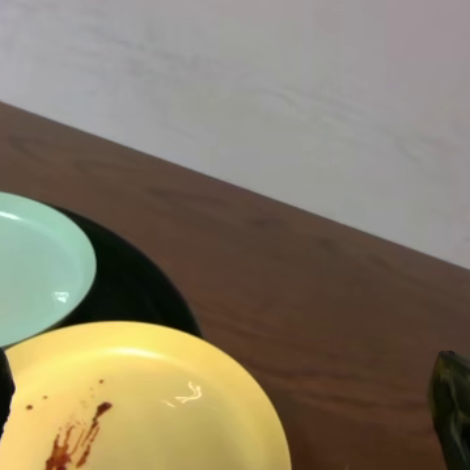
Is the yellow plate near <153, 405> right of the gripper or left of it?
Left, that's it.
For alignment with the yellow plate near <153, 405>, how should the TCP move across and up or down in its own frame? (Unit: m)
Go 0.036 meters to the left and 0.123 meters down.
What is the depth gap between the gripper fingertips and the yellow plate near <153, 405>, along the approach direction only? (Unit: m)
The yellow plate near <153, 405> is 0.110 meters ahead.
